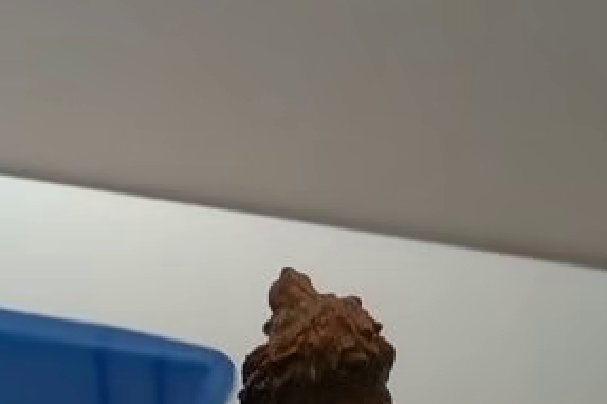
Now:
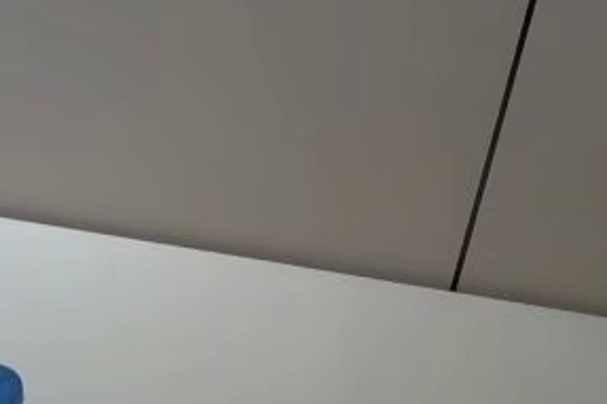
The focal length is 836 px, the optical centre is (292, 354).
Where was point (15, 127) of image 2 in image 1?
[189, 111]
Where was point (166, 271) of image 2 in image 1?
[340, 255]
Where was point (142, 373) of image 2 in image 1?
hidden
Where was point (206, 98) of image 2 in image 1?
[384, 76]
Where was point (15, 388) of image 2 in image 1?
[230, 373]
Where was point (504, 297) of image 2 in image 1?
out of view
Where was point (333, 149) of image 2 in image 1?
[516, 126]
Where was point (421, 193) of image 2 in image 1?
out of view
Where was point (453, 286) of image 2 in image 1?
out of view
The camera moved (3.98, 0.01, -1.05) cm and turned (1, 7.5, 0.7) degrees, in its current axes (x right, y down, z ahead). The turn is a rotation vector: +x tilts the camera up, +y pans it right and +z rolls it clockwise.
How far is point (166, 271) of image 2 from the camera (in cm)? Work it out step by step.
In image 1: (340, 255)
Lens distortion: small
With the camera's turn undone = (340, 255) rotated by (-1, -7.5, -0.7) degrees = (229, 270)
Parallax in x = 229 - 166 = 63 px
Pixels from centre = 229 - 292 = -63 px
Depth = (focal length * move right - pixels from centre * move ahead) / parallax = (836 * 3.98 - (-63) * (-1.05)) / 63 = (3327.28 - 66.15) / 63 = 3261.13 / 63 = 51.8 cm
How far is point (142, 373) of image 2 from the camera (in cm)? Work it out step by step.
In image 1: hidden, so can't triangulate
Depth by eye ~ 43.5 cm
